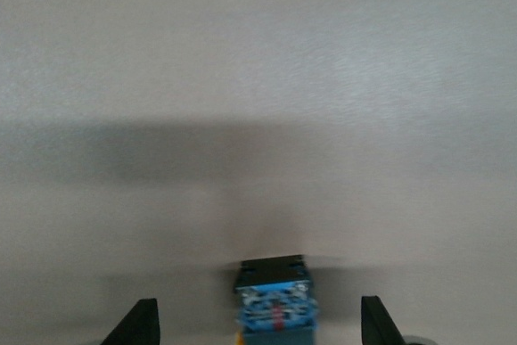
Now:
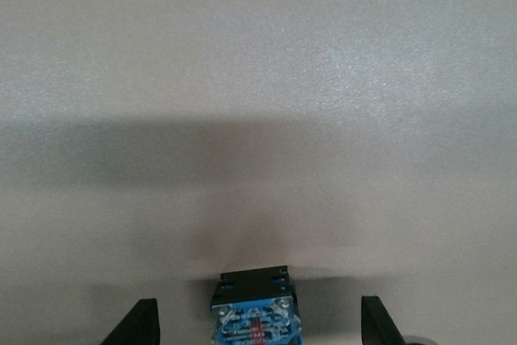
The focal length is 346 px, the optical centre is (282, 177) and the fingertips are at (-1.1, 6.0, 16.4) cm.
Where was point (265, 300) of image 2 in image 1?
[284, 284]
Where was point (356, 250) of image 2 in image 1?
[367, 241]
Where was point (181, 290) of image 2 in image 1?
[203, 276]
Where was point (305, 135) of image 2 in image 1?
[321, 135]
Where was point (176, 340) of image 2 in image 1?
[199, 321]
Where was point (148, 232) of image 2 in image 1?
[165, 224]
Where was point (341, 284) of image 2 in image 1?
[353, 272]
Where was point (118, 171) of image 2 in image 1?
[133, 169]
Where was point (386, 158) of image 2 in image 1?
[395, 157]
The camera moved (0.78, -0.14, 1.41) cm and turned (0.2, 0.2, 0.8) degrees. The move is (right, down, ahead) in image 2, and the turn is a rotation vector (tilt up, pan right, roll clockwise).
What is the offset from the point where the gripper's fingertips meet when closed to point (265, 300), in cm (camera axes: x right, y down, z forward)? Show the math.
Same point in image 1: (284, 284)
Lens distortion: small
Corrected for the turn = (284, 284) rotated by (-0.2, -0.2, -0.8) degrees = (284, 285)
Parallax in x = 284 - 265 = 19 px
Pixels from centre = 284 - 282 = 2 px
Depth = (focal length * move right - pixels from centre * move ahead) / parallax = (346 * 0.78 - 2 * 1.41) / 19 = (269.88 - 2.82) / 19 = 267.06 / 19 = 14.1 cm
Right of the camera = (x - centre x) * depth / focal length = (265 - 282) * 14.1 / 346 = -0.7 cm
Down from the camera = (y - centre y) * depth / focal length = (300 - 177) * 14.1 / 346 = 5.0 cm
From the fingertips = (right, down, depth) - fingertips = (-0.7, 5.0, 14.1) - (-1.1, 6.0, 16.4) = (0.4, -1.0, -2.3) cm
Would closing now pinch that exact spot? maybe
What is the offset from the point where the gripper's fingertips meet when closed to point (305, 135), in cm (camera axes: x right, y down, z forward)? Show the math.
Same point in image 1: (321, 135)
Lens distortion: small
Corrected for the turn = (321, 135) rotated by (-0.2, -0.2, -0.8) degrees = (319, 136)
Parallax in x = 319 - 305 = 14 px
Pixels from centre = 319 - 282 = 37 px
Depth = (focal length * move right - pixels from centre * move ahead) / parallax = (346 * 0.78 - 37 * 1.41) / 14 = (269.88 - 52.17) / 14 = 217.71 / 14 = 15.6 cm
Right of the camera = (x - centre x) * depth / focal length = (305 - 282) * 15.6 / 346 = 1.0 cm
Down from the camera = (y - centre y) * depth / focal length = (135 - 177) * 15.6 / 346 = -1.9 cm
From the fingertips = (right, down, depth) - fingertips = (1.0, -1.9, 15.6) - (-1.1, 6.0, 16.4) = (2.1, -7.9, -0.8) cm
Would closing now pinch that exact spot? no
